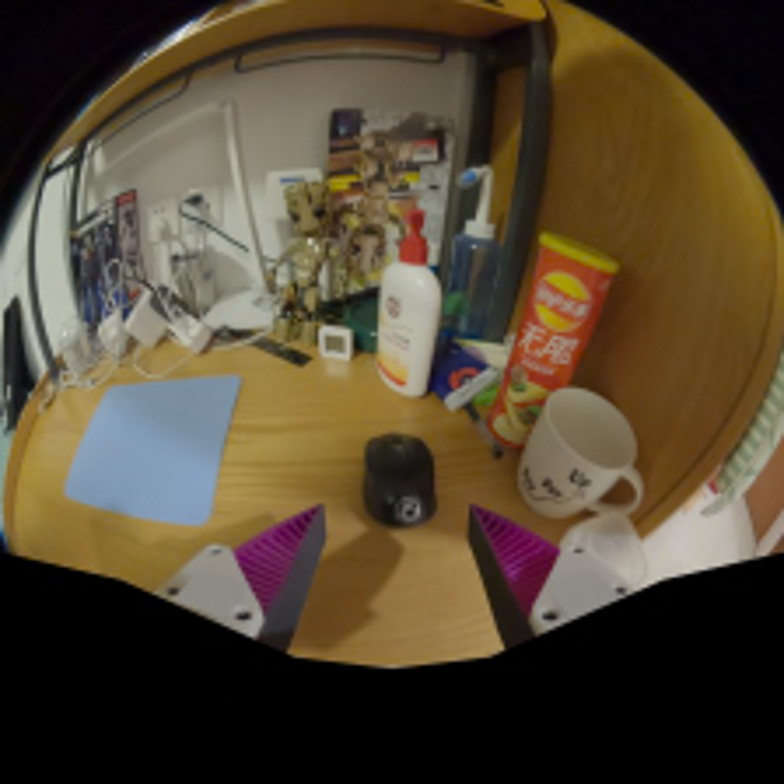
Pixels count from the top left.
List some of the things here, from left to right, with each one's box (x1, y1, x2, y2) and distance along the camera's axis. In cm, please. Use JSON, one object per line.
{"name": "white power adapter", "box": [126, 290, 168, 346], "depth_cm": 37.9}
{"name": "white power adapter", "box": [168, 312, 214, 354], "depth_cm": 37.9}
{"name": "white cable", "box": [172, 256, 200, 312], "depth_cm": 41.4}
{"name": "gold robot figurine", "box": [266, 182, 346, 343], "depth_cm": 40.4}
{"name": "gold robot figurine", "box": [343, 178, 406, 294], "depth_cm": 46.2}
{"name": "gold robot figurine", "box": [354, 133, 410, 189], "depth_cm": 35.7}
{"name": "black computer mouse", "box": [364, 434, 438, 528], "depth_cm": 22.4}
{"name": "white lotion pump bottle", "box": [378, 210, 441, 396], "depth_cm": 27.9}
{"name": "blue pump bottle", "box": [441, 168, 500, 340], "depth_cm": 41.1}
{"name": "red chip canister", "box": [486, 231, 620, 448], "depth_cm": 18.6}
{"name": "white mug", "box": [518, 388, 644, 518], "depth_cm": 26.0}

